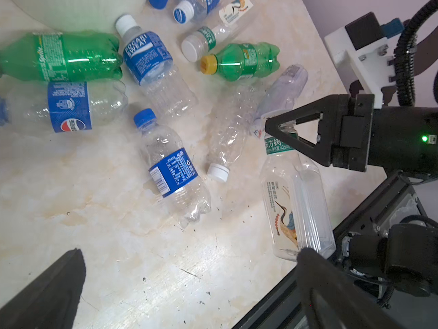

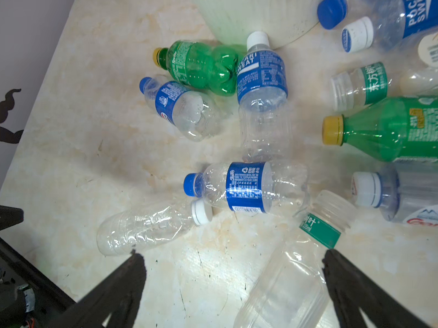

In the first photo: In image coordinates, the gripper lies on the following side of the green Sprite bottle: right.
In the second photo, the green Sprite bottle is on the right.
